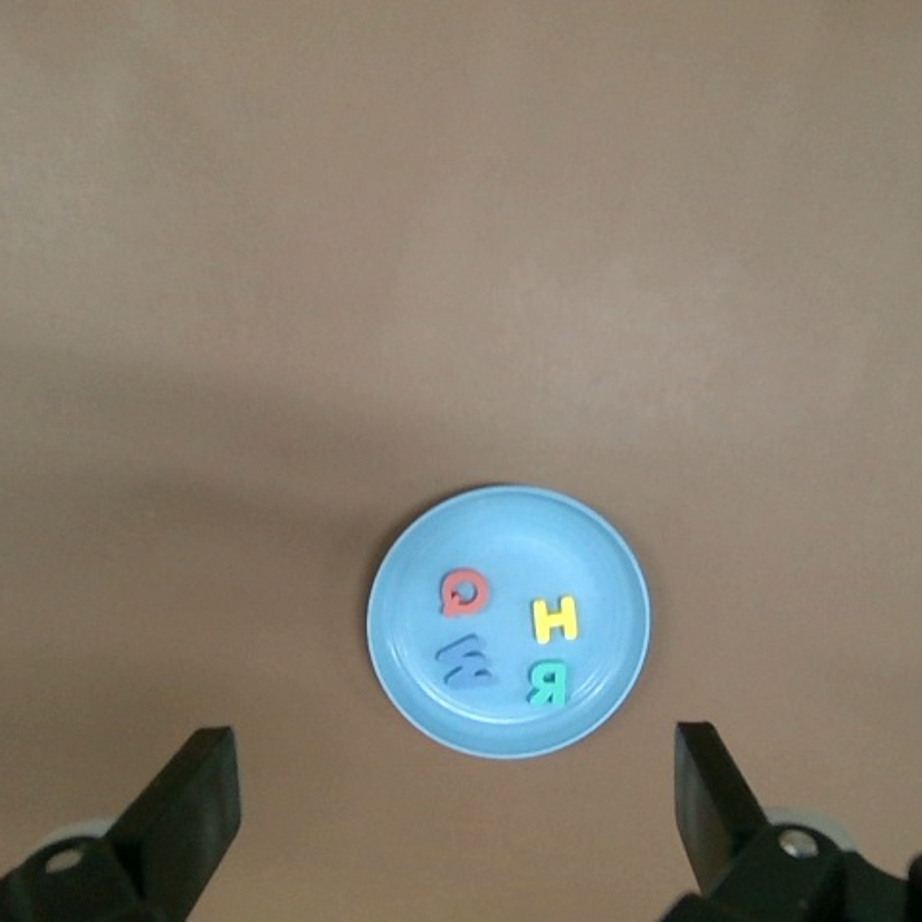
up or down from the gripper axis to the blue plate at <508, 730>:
Down.
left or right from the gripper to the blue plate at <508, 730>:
Right.
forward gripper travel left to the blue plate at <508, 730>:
35.5 cm.
